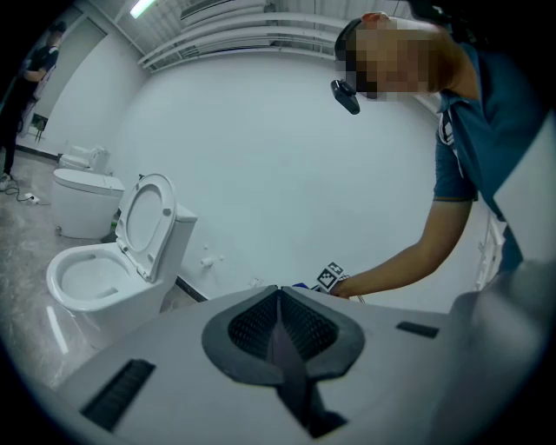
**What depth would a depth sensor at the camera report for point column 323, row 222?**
0.787 metres

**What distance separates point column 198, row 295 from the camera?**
0.907 metres

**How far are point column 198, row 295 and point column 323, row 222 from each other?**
1.114 metres

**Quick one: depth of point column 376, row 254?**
0.737 metres

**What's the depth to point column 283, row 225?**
0.817 metres

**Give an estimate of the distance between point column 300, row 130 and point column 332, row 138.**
0.232 metres

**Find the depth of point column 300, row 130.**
0.813 metres

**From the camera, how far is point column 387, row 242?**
0.728 metres

